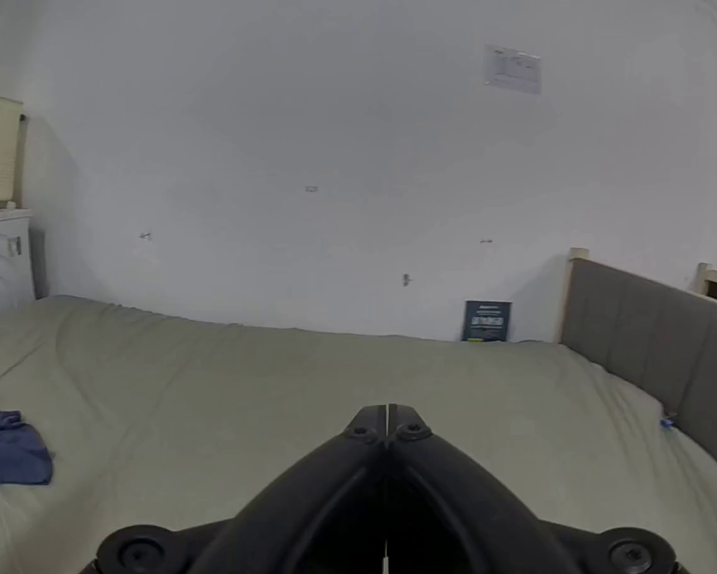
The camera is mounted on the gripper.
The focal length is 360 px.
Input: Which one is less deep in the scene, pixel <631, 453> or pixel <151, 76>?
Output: Pixel <631, 453>
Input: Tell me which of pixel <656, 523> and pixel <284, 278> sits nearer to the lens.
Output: Pixel <656, 523>
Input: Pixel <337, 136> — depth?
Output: 113.6 centimeters
